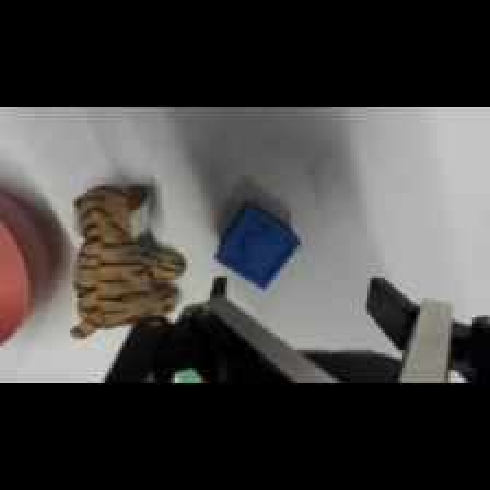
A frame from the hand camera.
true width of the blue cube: 5.7 cm
